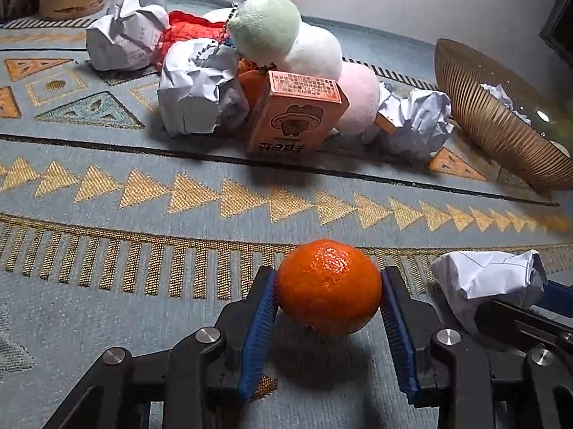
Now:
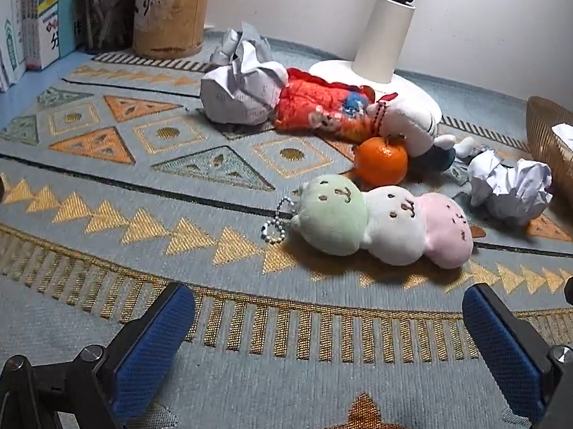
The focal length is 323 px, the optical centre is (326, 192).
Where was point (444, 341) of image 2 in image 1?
hidden
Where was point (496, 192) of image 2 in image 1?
[389, 126]
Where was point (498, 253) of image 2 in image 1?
[392, 187]
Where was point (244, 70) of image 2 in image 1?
[123, 15]
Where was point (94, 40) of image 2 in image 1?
[4, 9]
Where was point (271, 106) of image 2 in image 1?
[150, 48]
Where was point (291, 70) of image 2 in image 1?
[174, 13]
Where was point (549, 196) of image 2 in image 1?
[450, 127]
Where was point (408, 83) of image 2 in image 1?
[309, 27]
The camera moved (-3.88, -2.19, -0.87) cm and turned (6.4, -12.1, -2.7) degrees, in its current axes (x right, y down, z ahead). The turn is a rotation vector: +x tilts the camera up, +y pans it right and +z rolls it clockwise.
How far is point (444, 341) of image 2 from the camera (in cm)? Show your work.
Same point in image 1: hidden, so can't triangulate
Depth ≈ 15.2 cm
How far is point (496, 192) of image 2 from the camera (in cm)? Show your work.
Same point in image 1: (389, 126)
Lens distortion: too large to triangulate
Depth ≈ 22.3 cm
